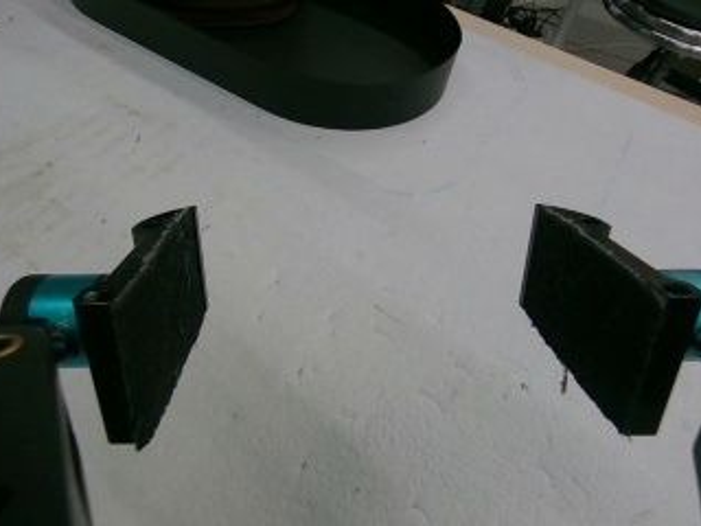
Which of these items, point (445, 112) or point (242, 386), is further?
point (445, 112)

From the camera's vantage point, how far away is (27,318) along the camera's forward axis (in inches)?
3.09

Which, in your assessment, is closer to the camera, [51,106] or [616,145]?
[51,106]

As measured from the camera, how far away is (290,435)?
160 millimetres

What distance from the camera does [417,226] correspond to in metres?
0.230

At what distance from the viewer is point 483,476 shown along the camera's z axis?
0.529 feet

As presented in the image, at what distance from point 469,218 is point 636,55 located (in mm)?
2070

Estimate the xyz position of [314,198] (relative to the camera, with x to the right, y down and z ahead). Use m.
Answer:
(-0.018, -0.032, 0.232)

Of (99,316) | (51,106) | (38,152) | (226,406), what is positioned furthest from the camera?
(51,106)

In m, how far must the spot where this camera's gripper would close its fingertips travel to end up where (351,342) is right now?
0.077

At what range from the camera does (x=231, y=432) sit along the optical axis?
6.19 inches

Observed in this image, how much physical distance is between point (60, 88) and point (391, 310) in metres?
0.222

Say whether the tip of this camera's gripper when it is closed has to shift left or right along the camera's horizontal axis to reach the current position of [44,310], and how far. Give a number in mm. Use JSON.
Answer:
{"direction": "left", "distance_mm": 56}

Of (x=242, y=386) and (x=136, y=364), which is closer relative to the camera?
(x=136, y=364)

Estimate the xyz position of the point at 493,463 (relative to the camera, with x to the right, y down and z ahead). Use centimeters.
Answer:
(4.9, 6.8, 16.4)

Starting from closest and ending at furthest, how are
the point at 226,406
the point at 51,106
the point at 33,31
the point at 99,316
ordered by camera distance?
the point at 99,316
the point at 226,406
the point at 51,106
the point at 33,31

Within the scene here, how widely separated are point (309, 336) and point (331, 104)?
0.135 metres

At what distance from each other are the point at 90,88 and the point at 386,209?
182 millimetres

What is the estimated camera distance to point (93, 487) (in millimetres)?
140

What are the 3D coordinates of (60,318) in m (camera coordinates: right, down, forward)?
(-0.050, 0.010, 0.079)

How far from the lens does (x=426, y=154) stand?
266 mm

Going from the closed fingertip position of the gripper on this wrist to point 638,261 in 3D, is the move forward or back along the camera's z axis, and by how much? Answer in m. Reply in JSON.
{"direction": "back", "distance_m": 0.025}

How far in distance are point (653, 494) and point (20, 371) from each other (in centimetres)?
19.2

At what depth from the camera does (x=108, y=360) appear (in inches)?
2.89

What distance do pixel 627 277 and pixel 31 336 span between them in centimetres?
9.6

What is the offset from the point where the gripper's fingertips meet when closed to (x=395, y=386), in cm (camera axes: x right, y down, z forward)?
(1.3, 3.9, 6.4)

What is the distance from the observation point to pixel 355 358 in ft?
0.596
